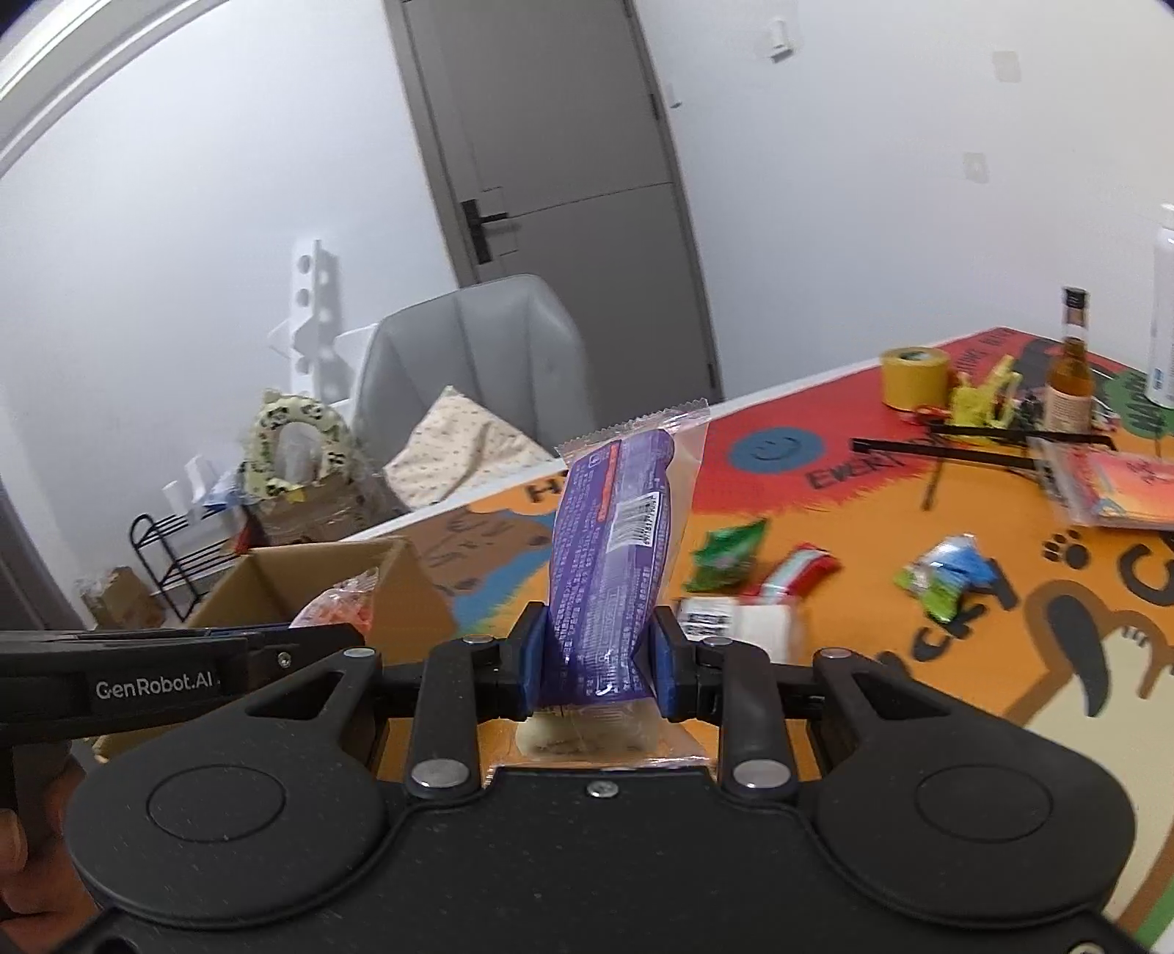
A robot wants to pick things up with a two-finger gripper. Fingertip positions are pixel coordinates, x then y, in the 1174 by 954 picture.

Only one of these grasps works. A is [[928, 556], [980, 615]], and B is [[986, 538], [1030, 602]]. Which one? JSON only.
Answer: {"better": "A", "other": "misses"}

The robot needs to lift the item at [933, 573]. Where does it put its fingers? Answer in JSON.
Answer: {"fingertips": [[922, 550], [983, 630]]}

